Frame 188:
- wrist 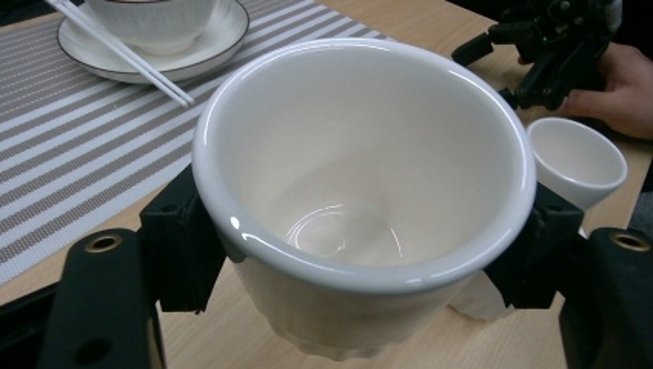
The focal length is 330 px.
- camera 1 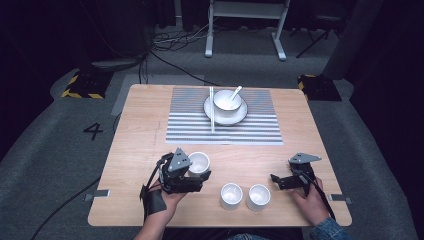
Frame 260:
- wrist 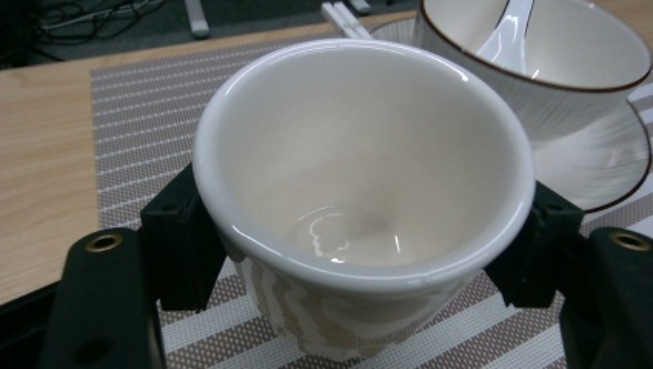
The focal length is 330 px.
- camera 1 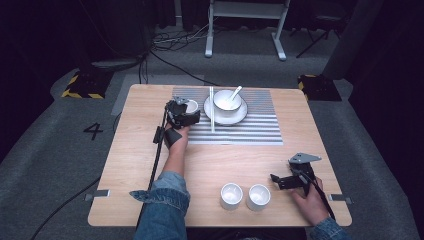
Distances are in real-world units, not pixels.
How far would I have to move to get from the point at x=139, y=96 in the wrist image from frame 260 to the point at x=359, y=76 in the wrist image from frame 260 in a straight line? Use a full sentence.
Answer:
The real-world distance between the point at x=139, y=96 in the wrist image from frame 260 and the point at x=359, y=76 in the wrist image from frame 260 is approximately 18.6 centimeters.
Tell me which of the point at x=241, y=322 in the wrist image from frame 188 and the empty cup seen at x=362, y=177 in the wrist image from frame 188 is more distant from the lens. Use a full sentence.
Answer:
Of the point at x=241, y=322 in the wrist image from frame 188 and the empty cup seen at x=362, y=177 in the wrist image from frame 188, the one farther from the camera is the point at x=241, y=322 in the wrist image from frame 188.
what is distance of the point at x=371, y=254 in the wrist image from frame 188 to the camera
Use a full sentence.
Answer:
The distance from the camera to the point at x=371, y=254 in the wrist image from frame 188 is 13.1 centimeters.
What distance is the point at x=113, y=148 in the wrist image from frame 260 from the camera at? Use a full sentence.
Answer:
The point at x=113, y=148 in the wrist image from frame 260 sits 19.8 centimeters from the camera.
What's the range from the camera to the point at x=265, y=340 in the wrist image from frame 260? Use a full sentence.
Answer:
Relative to the camera, the point at x=265, y=340 in the wrist image from frame 260 sits at a depth of 14.2 centimeters.
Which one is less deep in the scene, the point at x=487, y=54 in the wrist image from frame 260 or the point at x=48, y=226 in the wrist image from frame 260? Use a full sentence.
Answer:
Measured from the camera, the closer of the point at x=487, y=54 in the wrist image from frame 260 and the point at x=48, y=226 in the wrist image from frame 260 is the point at x=48, y=226 in the wrist image from frame 260.
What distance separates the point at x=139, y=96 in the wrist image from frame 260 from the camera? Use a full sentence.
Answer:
The distance between the lens and the point at x=139, y=96 in the wrist image from frame 260 is 22.7 centimeters.
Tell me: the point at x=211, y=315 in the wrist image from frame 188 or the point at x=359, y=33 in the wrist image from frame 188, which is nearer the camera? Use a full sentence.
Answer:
Depth-wise, of the point at x=211, y=315 in the wrist image from frame 188 and the point at x=359, y=33 in the wrist image from frame 188, the nearer is the point at x=211, y=315 in the wrist image from frame 188.
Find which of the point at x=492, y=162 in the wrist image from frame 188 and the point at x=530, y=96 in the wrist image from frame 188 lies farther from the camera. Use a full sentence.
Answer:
Given the point at x=492, y=162 in the wrist image from frame 188 and the point at x=530, y=96 in the wrist image from frame 188, the farther one from the lens is the point at x=530, y=96 in the wrist image from frame 188.
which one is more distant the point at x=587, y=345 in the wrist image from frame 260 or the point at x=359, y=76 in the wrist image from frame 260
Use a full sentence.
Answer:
Comparing how far the point at x=587, y=345 in the wrist image from frame 260 and the point at x=359, y=76 in the wrist image from frame 260 are from the camera, the farther is the point at x=359, y=76 in the wrist image from frame 260.
